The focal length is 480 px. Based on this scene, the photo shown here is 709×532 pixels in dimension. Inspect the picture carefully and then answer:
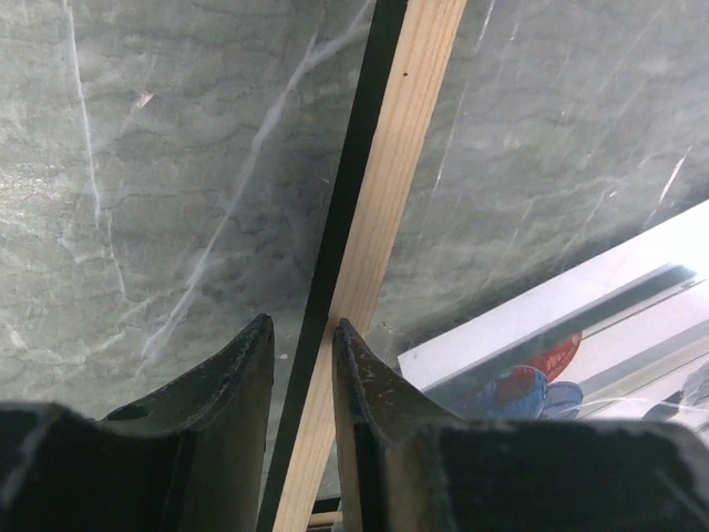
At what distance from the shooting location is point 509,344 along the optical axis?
208 mm

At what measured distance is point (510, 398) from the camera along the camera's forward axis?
0.230 metres

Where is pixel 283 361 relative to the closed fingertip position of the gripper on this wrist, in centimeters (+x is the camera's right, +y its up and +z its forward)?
(-1.1, -1.7, 2.9)

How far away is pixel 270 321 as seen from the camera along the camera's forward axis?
0.137m

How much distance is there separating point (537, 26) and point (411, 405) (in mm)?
126

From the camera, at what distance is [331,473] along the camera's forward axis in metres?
0.220

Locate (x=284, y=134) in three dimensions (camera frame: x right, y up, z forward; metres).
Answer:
(-0.020, 0.037, 0.136)

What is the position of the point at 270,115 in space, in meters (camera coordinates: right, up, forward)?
(-0.023, 0.042, 0.132)

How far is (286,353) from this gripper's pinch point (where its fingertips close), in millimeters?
32

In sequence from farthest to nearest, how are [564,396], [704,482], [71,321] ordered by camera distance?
[564,396]
[71,321]
[704,482]

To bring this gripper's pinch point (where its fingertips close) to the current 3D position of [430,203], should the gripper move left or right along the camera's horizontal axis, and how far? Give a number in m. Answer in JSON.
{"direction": "right", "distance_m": 0.042}

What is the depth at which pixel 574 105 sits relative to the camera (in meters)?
0.168

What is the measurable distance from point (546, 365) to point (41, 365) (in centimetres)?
20.5

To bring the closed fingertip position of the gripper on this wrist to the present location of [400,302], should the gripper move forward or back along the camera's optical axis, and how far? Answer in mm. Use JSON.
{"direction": "forward", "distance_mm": 35}

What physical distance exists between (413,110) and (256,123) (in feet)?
0.144

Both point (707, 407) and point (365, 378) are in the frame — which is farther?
point (707, 407)

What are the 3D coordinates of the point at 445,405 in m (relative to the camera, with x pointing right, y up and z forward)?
(0.040, -0.062, 0.214)

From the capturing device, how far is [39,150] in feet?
0.377

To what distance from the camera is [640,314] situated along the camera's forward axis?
23.4 centimetres

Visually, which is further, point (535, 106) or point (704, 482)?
point (535, 106)

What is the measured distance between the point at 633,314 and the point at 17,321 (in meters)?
0.250

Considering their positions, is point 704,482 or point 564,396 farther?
point 564,396

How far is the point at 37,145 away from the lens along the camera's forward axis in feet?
0.374

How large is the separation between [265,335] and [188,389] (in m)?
0.040

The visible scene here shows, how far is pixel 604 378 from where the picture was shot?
25.1 cm

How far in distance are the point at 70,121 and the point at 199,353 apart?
0.273ft

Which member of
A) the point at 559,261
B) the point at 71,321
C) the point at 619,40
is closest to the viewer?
the point at 71,321
